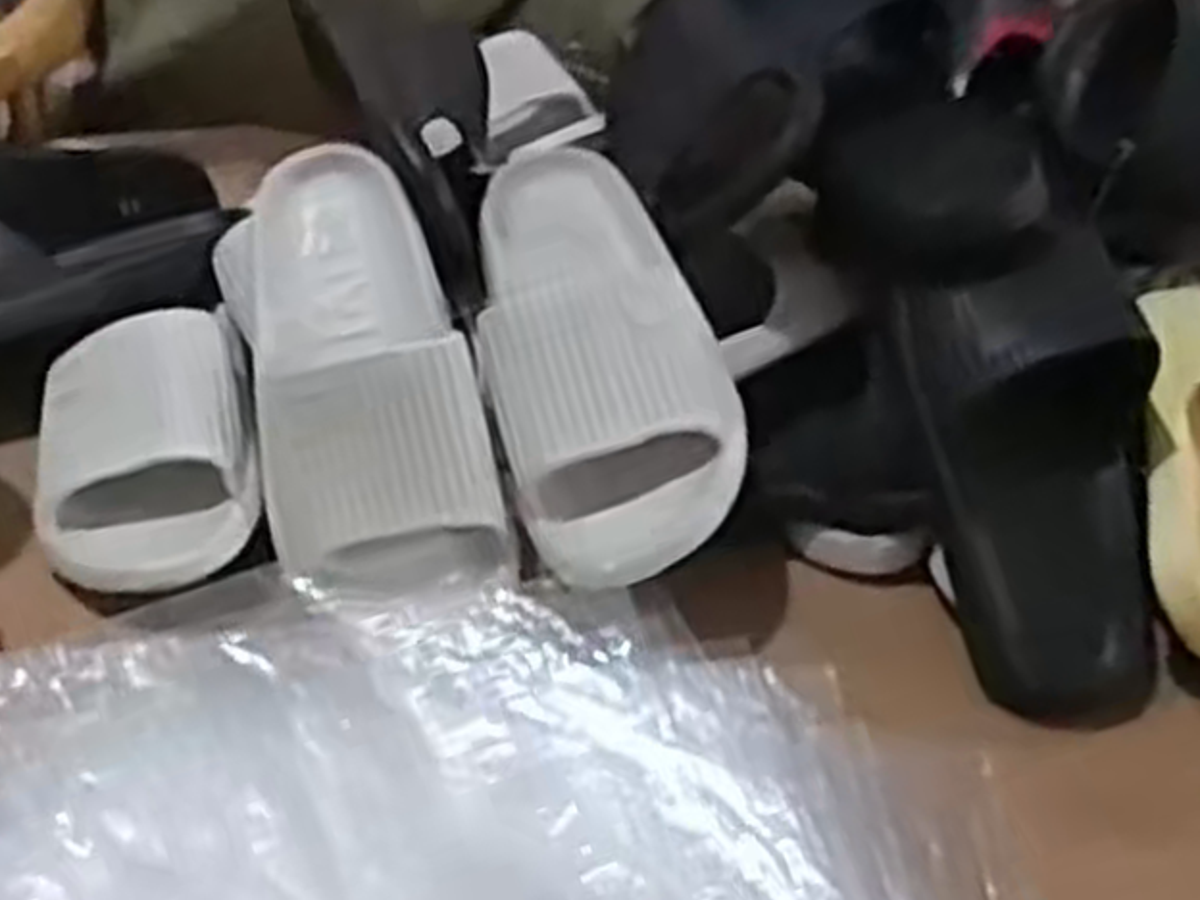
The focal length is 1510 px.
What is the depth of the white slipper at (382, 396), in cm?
77.1
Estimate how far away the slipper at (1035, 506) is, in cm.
76.7
